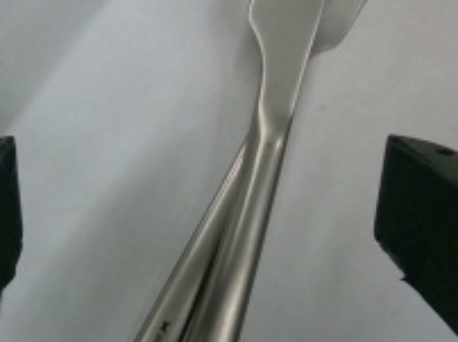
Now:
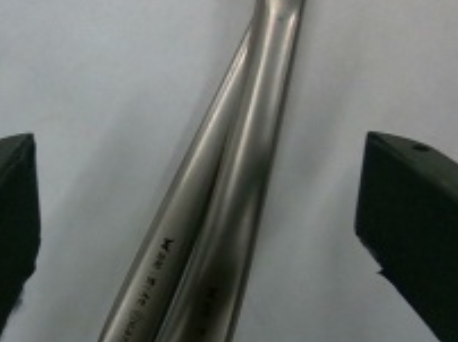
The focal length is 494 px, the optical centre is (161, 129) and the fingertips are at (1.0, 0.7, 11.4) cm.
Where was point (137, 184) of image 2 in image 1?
[141, 271]
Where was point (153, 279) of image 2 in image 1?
out of view
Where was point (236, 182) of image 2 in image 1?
[233, 257]
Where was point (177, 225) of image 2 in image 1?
[175, 307]
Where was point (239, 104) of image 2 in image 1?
[232, 210]
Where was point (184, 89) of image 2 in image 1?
[186, 192]
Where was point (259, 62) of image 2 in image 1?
[250, 178]
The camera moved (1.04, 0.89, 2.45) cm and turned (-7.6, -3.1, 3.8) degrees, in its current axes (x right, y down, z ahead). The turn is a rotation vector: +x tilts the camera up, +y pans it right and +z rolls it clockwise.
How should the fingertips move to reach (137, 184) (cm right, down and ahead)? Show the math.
Same point in image 1: (141, 271)
Lens distortion: small
With the camera's turn undone = (141, 271) rotated by (7.6, 3.1, -3.8) degrees = (175, 202)
Shift in x = 175 - 137 = 38 px
Pixels from centre = 175 - 161 = 14 px
Depth = (focal length * move right - pixels from centre * move ahead) / shift = (494 * 1.04 - 14 * 2.45) / 38 = (513.76 - 34.3) / 38 = 479.46 / 38 = 12.6 cm
Right of the camera = (x - centre x) * depth / focal length = (137 - 161) * 12.6 / 494 = -0.6 cm
Down from the camera = (y - centre y) * depth / focal length = (184 - 129) * 12.6 / 494 = 1.4 cm
From the fingertips = (right, down, depth) - fingertips = (-0.6, 1.4, 12.6) - (1.0, 0.7, 11.4) = (-1.6, 0.7, 1.2) cm
Between the fingers? maybe
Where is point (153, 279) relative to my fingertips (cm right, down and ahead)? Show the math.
Same point in image 1: out of view, so can't triangulate
Estimated depth: about 12.5 cm
Right of the camera = (x - centre x) * depth / focal length = (153 - 161) * 12.5 / 494 = -0.2 cm
Down from the camera = (y - centre y) * depth / focal length = (279 - 129) * 12.5 / 494 = 3.8 cm
From the fingertips = (right, down, depth) - fingertips = (-0.2, 3.8, 12.5) - (1.0, 0.7, 11.4) = (-1.2, 3.1, 1.1) cm
Between the fingers? no
